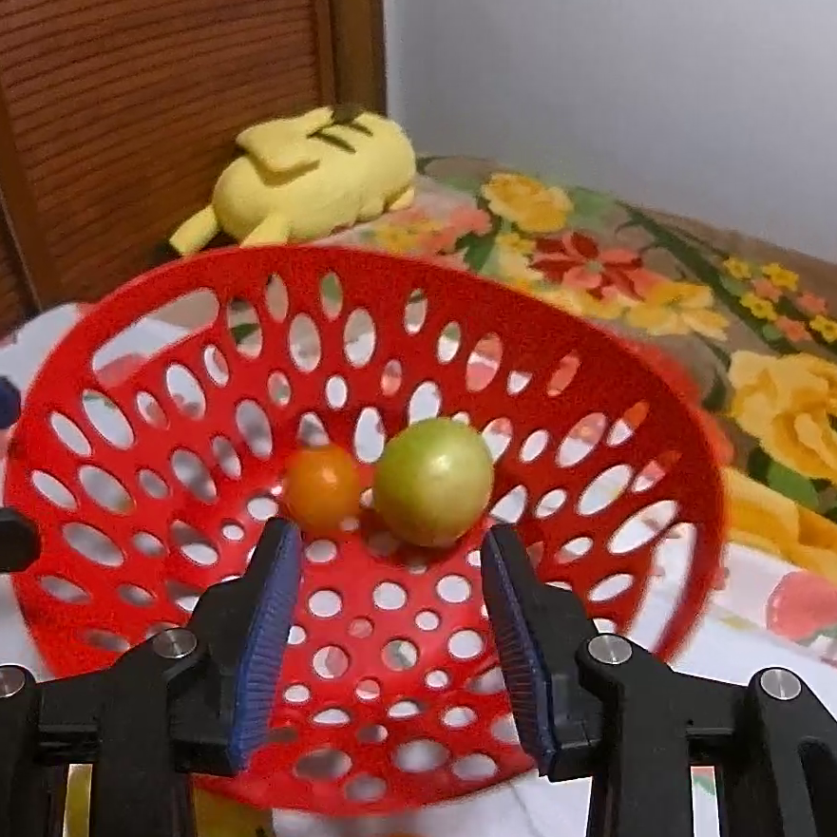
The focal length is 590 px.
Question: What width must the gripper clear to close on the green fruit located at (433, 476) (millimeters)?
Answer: Best guess: 49 millimeters.

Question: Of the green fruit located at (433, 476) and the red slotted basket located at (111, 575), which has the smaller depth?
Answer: The nearer one is the red slotted basket.

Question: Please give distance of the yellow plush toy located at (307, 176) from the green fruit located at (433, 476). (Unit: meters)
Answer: Estimated: 0.780 meters.

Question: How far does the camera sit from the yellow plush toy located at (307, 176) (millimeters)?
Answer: 901 millimeters or so.

